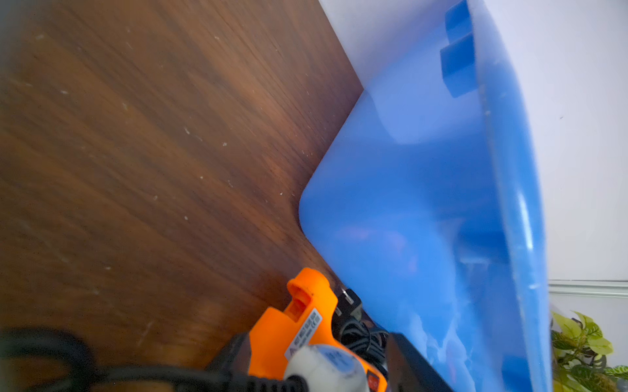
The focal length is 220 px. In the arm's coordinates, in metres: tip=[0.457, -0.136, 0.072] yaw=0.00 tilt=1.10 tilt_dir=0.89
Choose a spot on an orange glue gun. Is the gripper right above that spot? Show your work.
Orange glue gun: pixel (299, 325)
Going straight down, the gripper lands at: (266, 327)
Gap right in the picture ~ 0.018 m
Gap up in the picture ~ -0.001 m
Picture right, in the arm's axes = (cos(yaw), sin(yaw)) = (cos(0.00), sin(0.00)) = (1.000, 0.000)
Picture up, in the arm's axes = (-sin(yaw), cos(yaw)) = (0.000, 1.000)
Move = gap right * picture right + gap up * picture up = 0.018 * (1.000, 0.000) + (-0.001) * (0.000, 1.000) = (0.018, -0.001) m
Goal = tip + move = (0.457, -0.136) + (0.018, -0.001) = (0.475, -0.137) m
Length of the move = sqrt(0.018**2 + (-0.001)**2) = 0.018 m
Lined up (within 0.02 m)? 0.018 < 0.02, so yes
